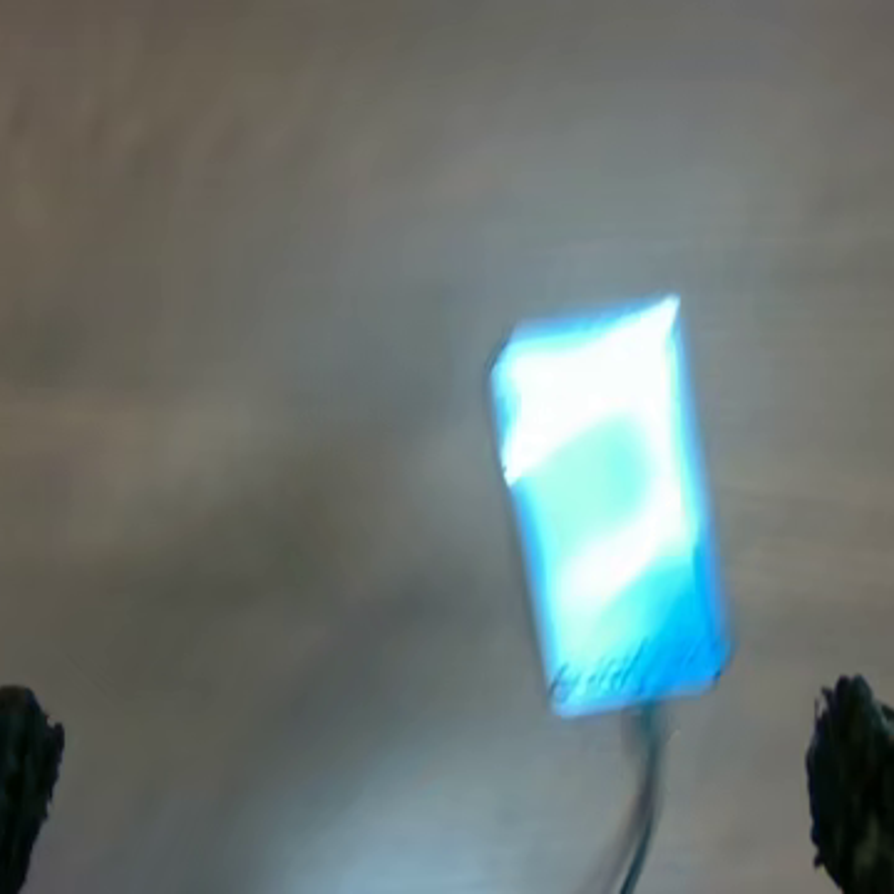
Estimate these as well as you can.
From one end to the other, the phone is roughly 0.170 meters.
The camera sees the phone at a depth of 0.342 meters.
The real width of the phone is roughly 0.083 meters.
